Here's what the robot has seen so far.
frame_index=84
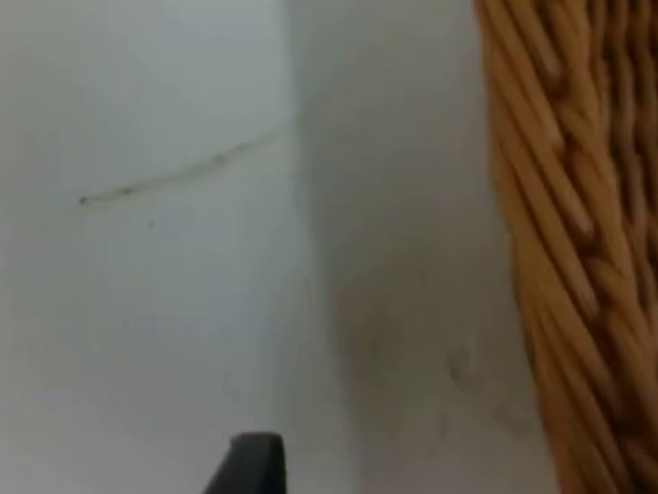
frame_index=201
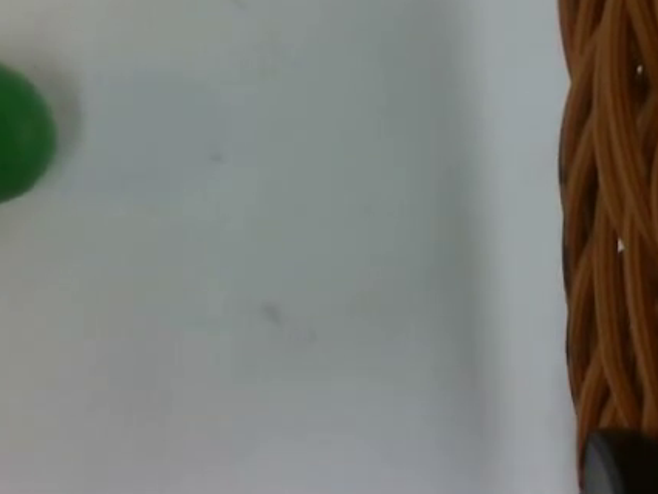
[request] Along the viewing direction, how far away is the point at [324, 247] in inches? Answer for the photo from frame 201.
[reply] 13.8in
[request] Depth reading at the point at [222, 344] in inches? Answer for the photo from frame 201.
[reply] 13.0in
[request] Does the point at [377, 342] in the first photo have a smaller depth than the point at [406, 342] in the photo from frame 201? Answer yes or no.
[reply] Yes
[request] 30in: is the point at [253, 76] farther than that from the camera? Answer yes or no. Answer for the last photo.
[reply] No
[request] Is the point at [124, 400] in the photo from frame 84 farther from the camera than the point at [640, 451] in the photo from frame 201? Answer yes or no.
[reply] Yes
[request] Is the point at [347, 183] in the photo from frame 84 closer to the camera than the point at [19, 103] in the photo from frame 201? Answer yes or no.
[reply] Yes
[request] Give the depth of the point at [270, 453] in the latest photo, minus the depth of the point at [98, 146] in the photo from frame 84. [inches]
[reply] 5.6in
